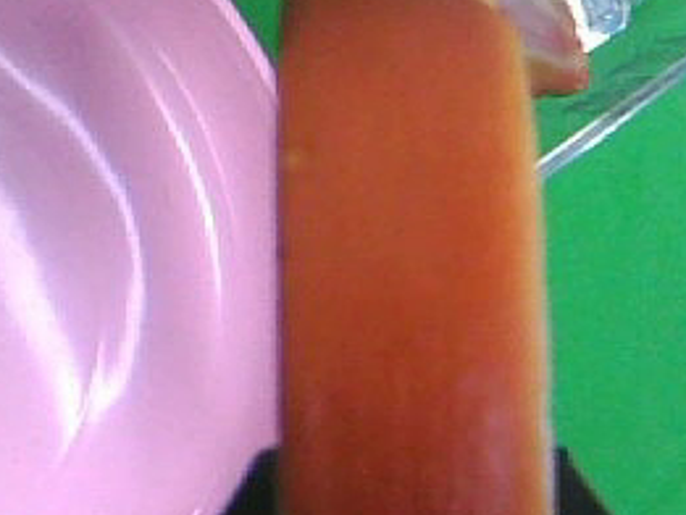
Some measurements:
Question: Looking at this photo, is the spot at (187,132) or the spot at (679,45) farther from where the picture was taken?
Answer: the spot at (679,45)

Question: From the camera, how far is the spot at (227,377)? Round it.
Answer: 12 inches

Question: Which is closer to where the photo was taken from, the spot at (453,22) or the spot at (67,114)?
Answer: the spot at (453,22)

